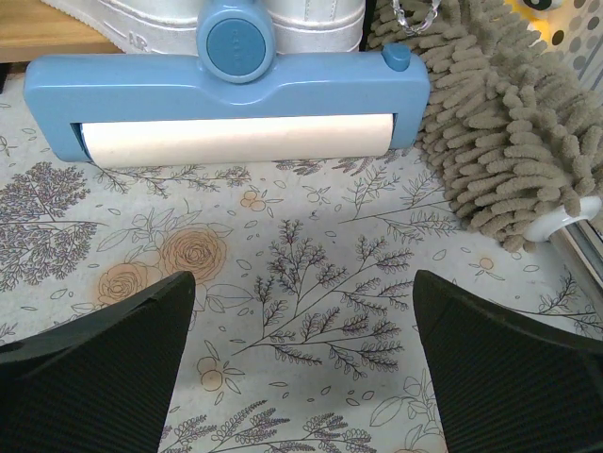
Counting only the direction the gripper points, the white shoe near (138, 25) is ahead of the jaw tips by 14.8 centimetres.
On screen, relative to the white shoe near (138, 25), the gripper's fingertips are lower.
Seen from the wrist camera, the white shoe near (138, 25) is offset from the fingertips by 9.6 centimetres to the left.
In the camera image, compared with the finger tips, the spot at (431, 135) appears higher.
